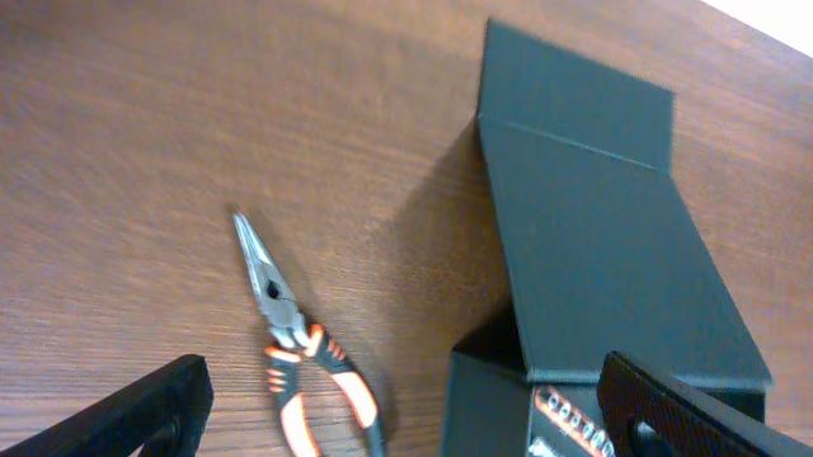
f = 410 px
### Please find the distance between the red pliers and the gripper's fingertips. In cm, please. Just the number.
15.1

